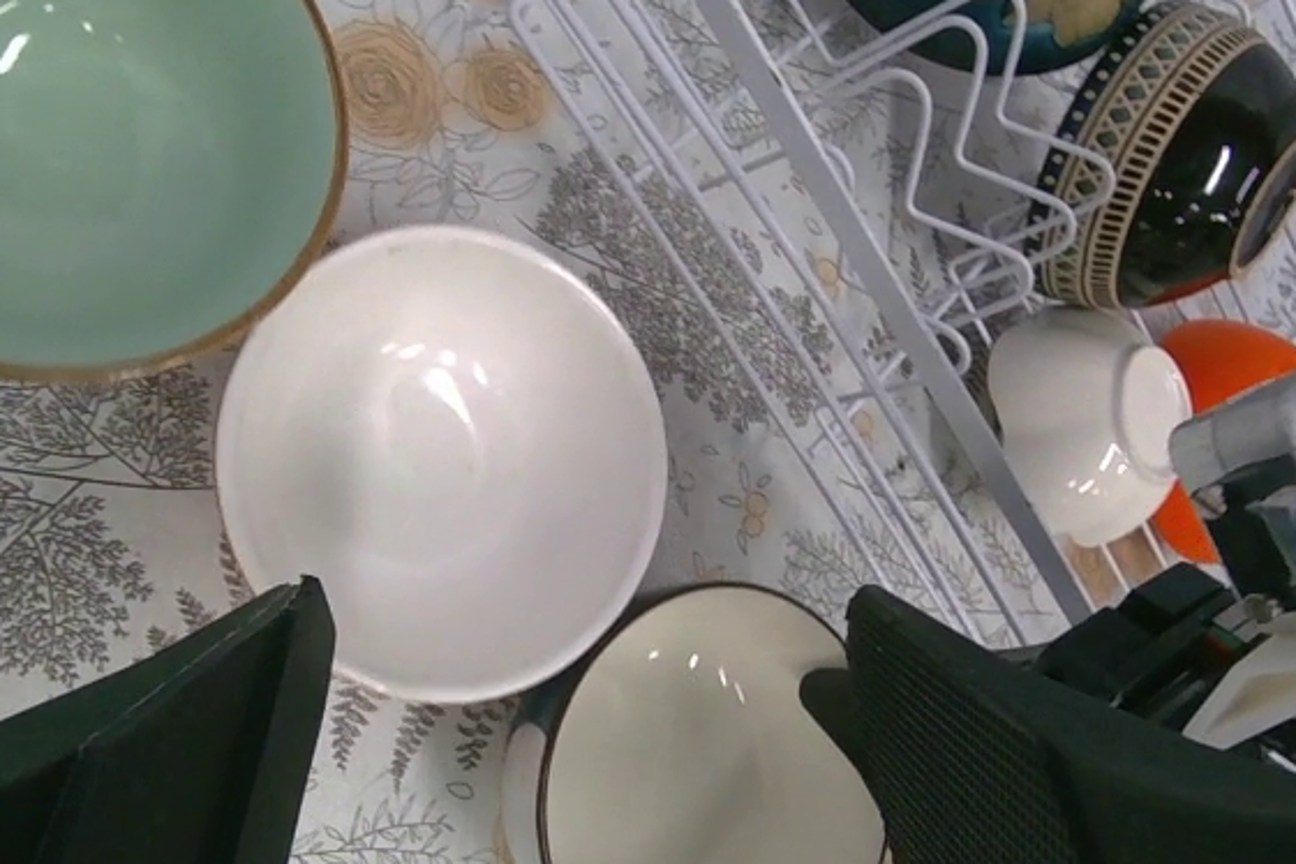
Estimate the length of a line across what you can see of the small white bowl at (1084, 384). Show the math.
Real span ~ 8.8 cm
Edges: (1042, 312), (1145, 518)
Apparent span = sqrt((1145 - 1042)**2 + (518 - 312)**2) = 230 px
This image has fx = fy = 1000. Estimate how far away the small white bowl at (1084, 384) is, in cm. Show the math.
Distance from the camera = focal length * real span / apparent span = 1000 * 8.8 / 230 = 38.3 cm
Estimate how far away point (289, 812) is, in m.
0.130
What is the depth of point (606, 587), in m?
0.262
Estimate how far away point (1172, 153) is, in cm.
32.2
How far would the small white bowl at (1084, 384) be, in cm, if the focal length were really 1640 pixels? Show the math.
Distance from the camera = focal length * real span / apparent span = 1640 * 8.8 / 230 = 62.7 cm
